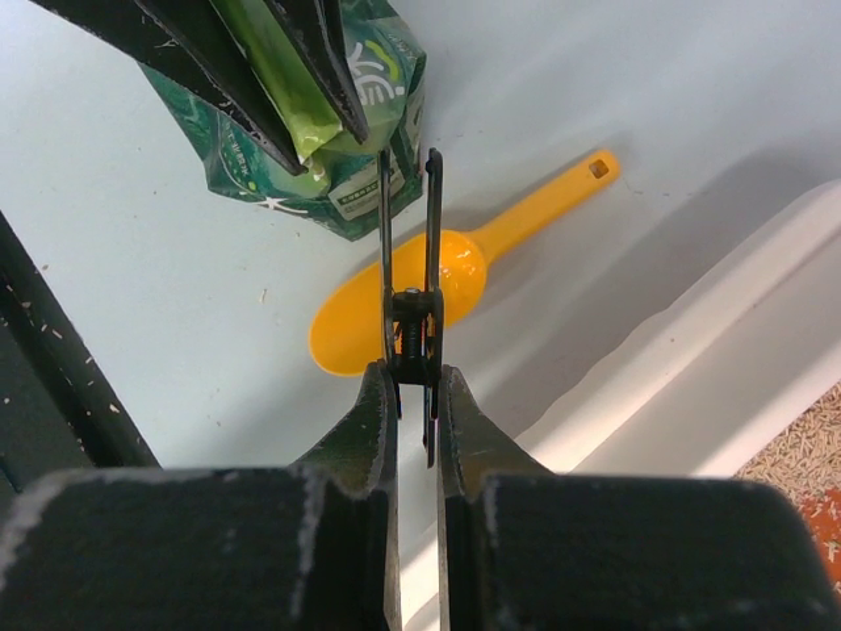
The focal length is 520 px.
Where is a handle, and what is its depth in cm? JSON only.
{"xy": [582, 180], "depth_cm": 33.2}
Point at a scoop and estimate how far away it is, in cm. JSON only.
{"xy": [346, 331], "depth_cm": 32.3}
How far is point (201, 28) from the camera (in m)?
0.155
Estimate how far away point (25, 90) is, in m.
0.377
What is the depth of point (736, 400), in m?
0.206
